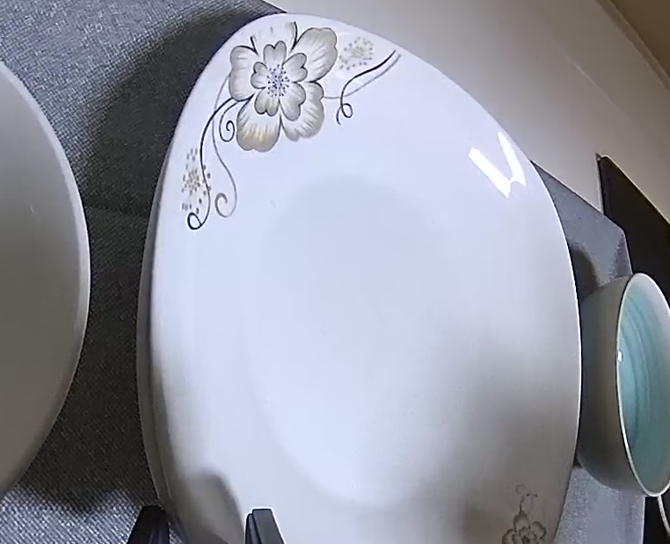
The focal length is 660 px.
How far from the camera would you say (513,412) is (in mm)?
273

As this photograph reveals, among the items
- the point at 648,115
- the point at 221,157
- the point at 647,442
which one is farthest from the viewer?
the point at 648,115

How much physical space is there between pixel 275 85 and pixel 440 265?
100 mm

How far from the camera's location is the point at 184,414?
0.484 ft

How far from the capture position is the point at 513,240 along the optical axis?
0.28 m

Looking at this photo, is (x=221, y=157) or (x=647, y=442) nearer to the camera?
(x=221, y=157)

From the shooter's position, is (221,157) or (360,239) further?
(360,239)

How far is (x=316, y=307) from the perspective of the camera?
0.21 meters

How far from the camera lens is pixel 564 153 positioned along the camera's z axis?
41.3 cm

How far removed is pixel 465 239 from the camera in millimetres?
272

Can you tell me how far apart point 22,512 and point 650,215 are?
522 mm

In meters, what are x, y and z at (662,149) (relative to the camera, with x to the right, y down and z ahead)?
(0.314, -0.123, 0.573)

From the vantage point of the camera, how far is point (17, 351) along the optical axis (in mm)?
121

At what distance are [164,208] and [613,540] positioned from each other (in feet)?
1.11

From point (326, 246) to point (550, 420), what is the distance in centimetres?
13.3

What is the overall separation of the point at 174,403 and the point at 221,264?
0.05 meters

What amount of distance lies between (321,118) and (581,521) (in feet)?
0.84

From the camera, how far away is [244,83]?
193 millimetres

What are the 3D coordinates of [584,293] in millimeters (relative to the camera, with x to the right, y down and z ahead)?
(150, 9, 380)

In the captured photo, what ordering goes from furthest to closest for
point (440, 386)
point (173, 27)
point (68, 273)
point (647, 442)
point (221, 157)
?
point (647, 442) > point (440, 386) > point (173, 27) > point (221, 157) > point (68, 273)

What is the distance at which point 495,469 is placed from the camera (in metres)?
0.26

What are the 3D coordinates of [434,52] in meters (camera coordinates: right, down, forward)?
(0.054, -0.113, 0.328)

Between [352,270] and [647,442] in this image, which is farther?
[647,442]
